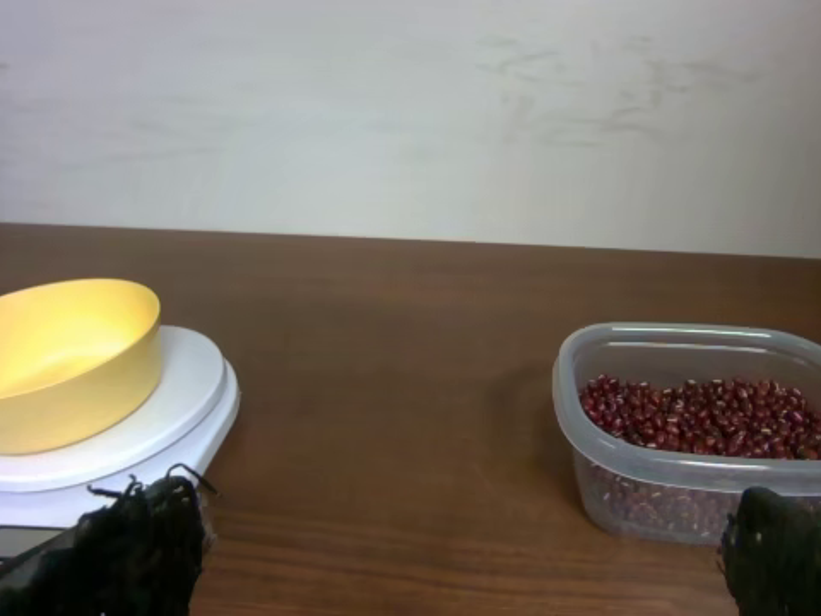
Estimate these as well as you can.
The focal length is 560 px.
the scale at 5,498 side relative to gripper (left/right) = left
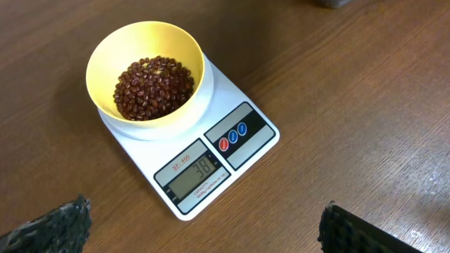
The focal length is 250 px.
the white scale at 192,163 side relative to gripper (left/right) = left
